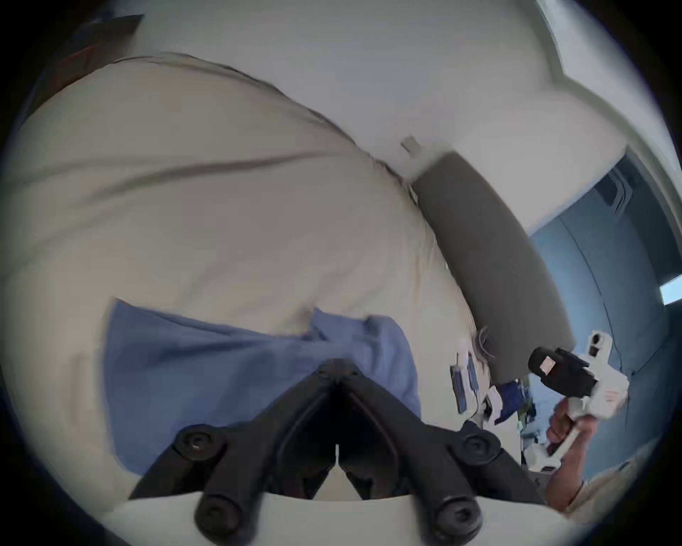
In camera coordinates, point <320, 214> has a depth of 15.8 in.
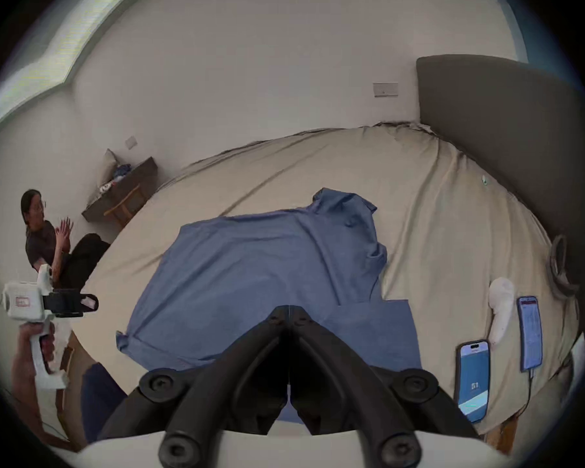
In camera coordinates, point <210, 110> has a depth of 41.6 in.
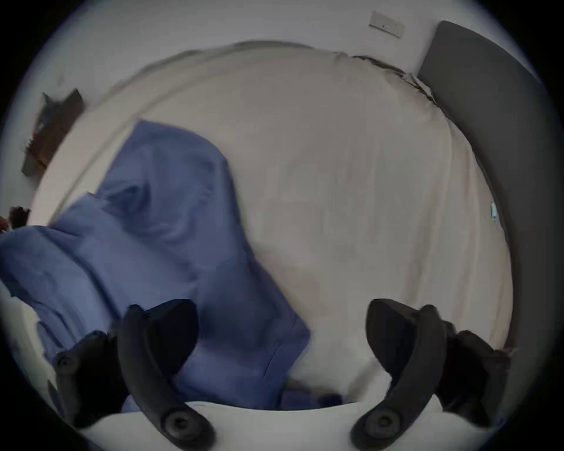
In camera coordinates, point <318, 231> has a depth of 5.3 in.
